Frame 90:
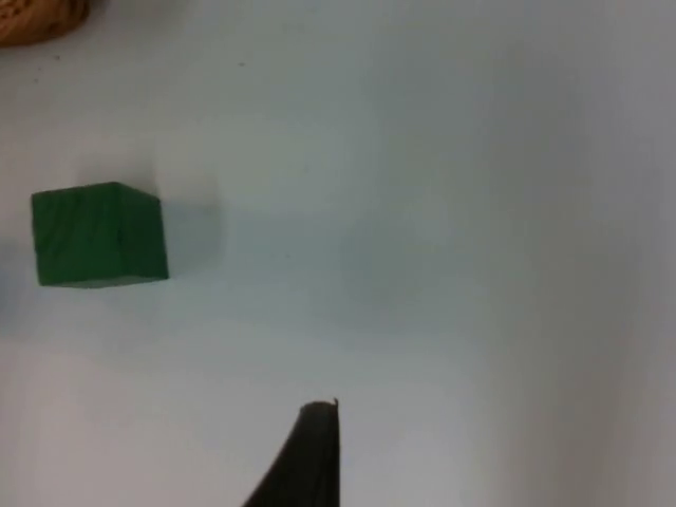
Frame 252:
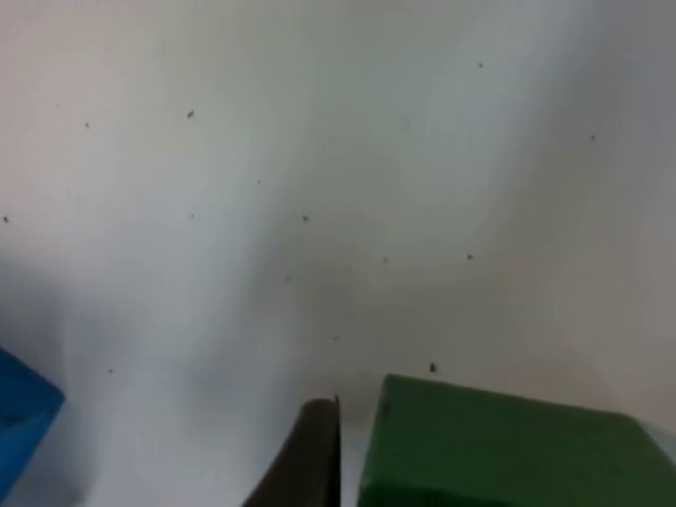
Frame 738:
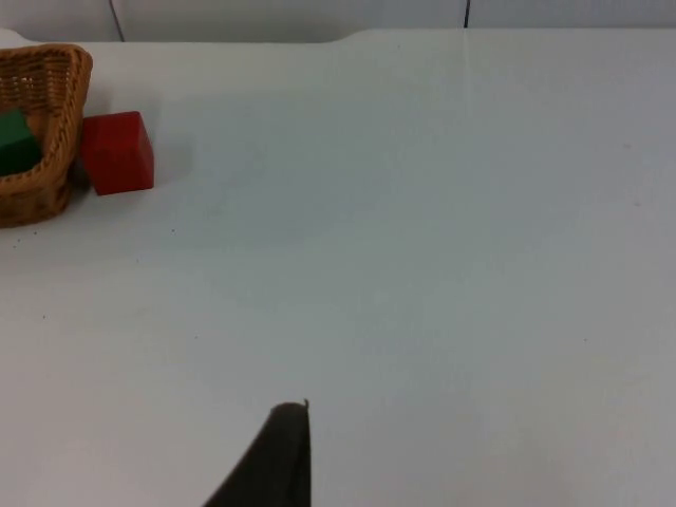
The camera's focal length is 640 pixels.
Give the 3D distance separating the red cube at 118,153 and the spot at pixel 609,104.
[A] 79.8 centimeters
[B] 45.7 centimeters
[B] 45.7 centimeters
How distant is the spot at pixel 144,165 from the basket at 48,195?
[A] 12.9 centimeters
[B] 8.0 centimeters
[B] 8.0 centimeters
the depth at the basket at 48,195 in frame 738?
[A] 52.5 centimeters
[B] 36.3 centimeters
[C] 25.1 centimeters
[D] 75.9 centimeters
[A] 52.5 centimeters
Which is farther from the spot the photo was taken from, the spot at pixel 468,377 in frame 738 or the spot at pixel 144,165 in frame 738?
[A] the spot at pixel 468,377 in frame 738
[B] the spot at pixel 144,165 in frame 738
[B] the spot at pixel 144,165 in frame 738
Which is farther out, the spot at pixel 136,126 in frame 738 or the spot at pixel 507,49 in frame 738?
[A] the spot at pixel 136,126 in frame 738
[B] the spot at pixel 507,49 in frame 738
[B] the spot at pixel 507,49 in frame 738
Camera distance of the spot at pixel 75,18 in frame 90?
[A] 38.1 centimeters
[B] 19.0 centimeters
[A] 38.1 centimeters
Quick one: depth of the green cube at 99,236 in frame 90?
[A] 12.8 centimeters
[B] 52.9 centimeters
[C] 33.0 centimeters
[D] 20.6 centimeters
[C] 33.0 centimeters
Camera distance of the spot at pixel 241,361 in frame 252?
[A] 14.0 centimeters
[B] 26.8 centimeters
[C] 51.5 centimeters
[A] 14.0 centimeters
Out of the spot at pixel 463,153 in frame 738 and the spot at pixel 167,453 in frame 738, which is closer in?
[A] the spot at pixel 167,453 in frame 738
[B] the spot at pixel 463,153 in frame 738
[A] the spot at pixel 167,453 in frame 738
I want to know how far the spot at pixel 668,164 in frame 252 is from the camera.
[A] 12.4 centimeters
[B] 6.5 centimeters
[A] 12.4 centimeters
